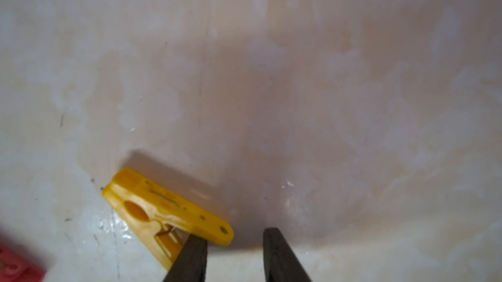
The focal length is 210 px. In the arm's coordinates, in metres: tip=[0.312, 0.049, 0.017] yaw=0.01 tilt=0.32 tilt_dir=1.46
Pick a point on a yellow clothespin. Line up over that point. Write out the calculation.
Yellow clothespin: at (152, 210)
Where the gripper would land: (240, 239)
Offset right in the picture ≈ -0.038 m
Offset up in the picture ≈ 0.022 m
Picture right, in the arm's axes = (cos(yaw), sin(yaw)) = (cos(0.01), sin(0.01)) = (1.000, 0.010)
Picture up, in the arm's axes = (-sin(yaw), cos(yaw)) = (-0.010, 1.000)
Move = offset right × picture right + offset up × picture up = -0.038 × (1.000, 0.010) + 0.022 × (-0.010, 1.000) = (-0.038, 0.022) m
Goal = tip + move = (0.312, 0.049) + (-0.038, 0.022) = (0.274, 0.071) m
Distance to move = √((-0.038)² + 0.022²) = 0.044 m
Lined up already (within 0.02 m)? 0.044 ≥ 0.02, so no
